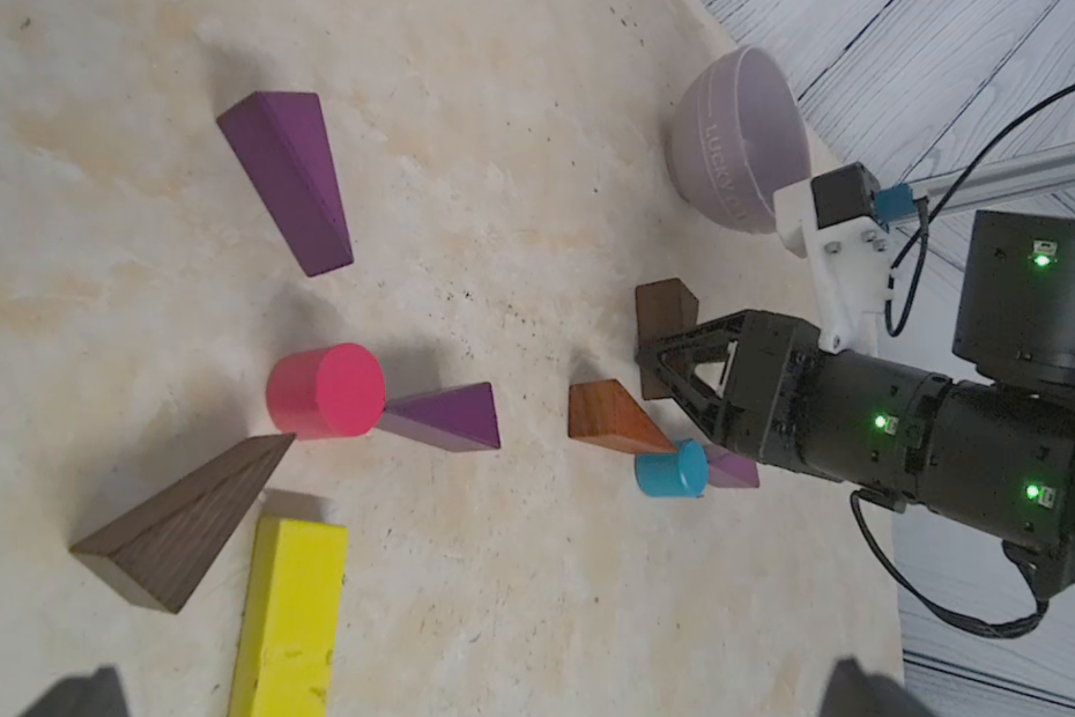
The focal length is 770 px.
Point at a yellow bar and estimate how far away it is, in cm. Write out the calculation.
Position in the image: (282, 672)
Edges: (234, 682), (328, 697)
Size in pixels = sqrt((328 - 234)**2 + (697 - 682)**2) = 95 px
True size ~ 3.1 cm
Distance = focal length * true size / size in pixels = 770 * 3.1 / 95 = 25.1 cm
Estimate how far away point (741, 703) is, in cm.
47.1
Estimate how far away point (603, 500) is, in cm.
40.5
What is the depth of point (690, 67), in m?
0.57
